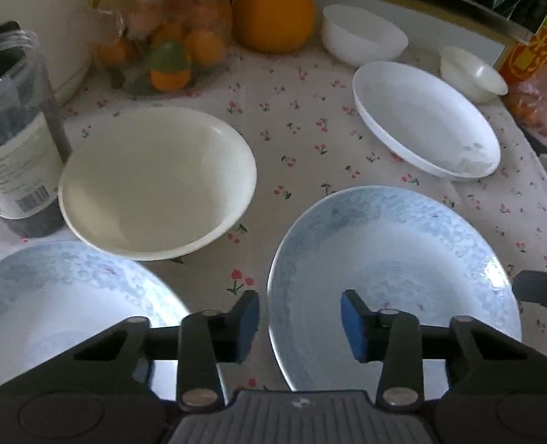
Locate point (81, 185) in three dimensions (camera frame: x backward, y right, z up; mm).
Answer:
(-175, -113, 21)

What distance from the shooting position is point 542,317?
22.3 cm

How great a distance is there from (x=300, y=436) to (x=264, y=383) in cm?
13.4

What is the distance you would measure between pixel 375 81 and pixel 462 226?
19.6 centimetres

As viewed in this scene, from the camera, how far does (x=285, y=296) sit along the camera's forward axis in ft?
0.607

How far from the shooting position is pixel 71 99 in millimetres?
267

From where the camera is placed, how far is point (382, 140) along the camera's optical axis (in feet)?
0.913

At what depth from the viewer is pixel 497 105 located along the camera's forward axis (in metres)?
0.411

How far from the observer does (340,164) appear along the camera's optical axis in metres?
0.276

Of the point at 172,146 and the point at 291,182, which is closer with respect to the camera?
the point at 172,146

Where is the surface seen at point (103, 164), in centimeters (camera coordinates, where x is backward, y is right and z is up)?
(-19.2, -10.7, 3.6)

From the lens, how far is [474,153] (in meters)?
0.315

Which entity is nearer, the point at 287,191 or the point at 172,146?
the point at 172,146

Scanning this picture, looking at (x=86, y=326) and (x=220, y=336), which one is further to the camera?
(x=86, y=326)

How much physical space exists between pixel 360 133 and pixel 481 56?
1.263 ft

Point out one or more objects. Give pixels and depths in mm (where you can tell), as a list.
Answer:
- small cream bowl (474,75)
- white plate (425,119): 341 mm
- dark-filled plastic jar (0,127)
- white bowl (364,31)
- large cream bowl (156,182): 230 mm

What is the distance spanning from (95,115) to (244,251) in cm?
18.4

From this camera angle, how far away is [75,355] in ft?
0.234
